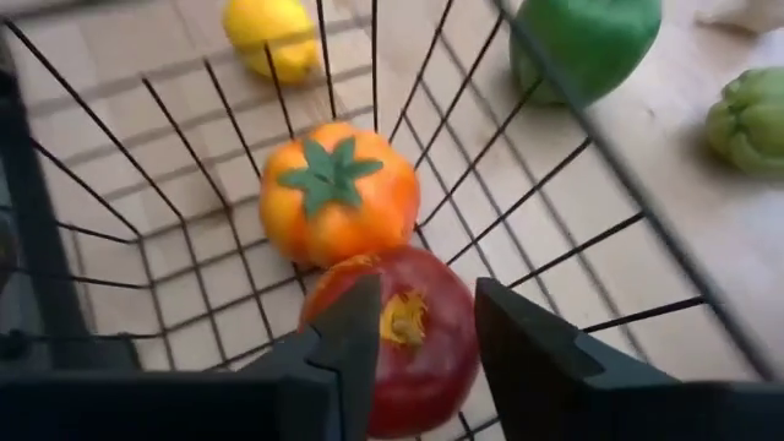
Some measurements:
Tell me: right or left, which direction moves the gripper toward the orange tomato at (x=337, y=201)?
left
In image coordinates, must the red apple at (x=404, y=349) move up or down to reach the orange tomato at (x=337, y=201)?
up
